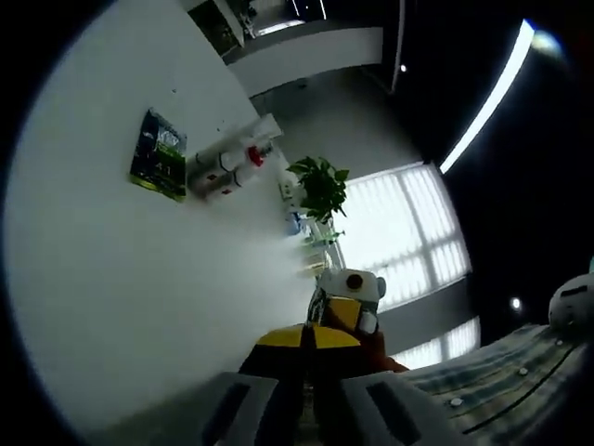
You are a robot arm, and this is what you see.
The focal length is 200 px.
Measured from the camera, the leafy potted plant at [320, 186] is 99.6 cm away.
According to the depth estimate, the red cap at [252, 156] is 32.2 cm from the camera.
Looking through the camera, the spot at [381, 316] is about 217.6 cm away.
